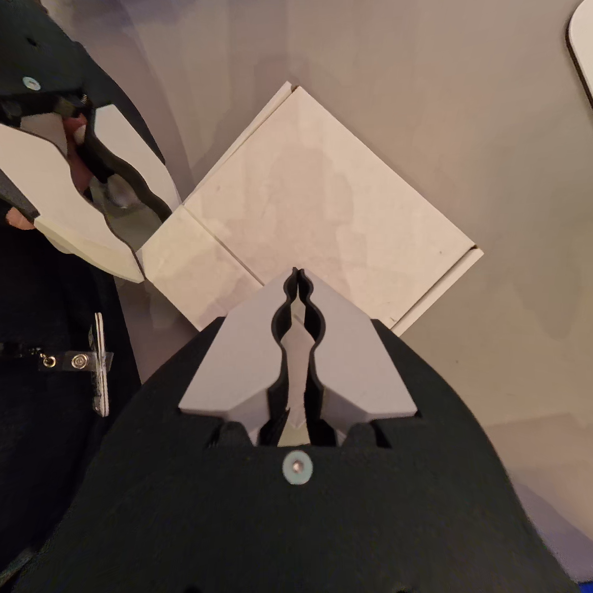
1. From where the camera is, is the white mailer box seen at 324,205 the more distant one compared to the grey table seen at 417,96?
no
